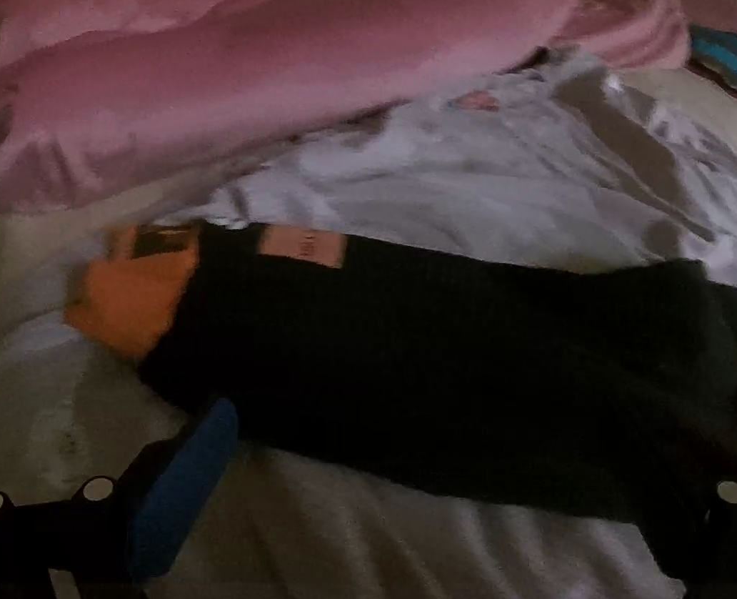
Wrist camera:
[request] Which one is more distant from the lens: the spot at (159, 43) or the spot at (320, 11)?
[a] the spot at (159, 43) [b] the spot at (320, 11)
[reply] [b]
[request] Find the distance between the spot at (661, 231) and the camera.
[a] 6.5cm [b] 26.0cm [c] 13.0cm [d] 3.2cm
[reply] [b]
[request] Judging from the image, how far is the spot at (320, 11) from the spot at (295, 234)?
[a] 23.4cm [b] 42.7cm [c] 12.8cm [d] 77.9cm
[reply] [a]
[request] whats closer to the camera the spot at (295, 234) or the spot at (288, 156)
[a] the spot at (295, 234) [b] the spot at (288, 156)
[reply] [a]
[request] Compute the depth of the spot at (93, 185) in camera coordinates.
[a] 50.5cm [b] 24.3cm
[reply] [b]
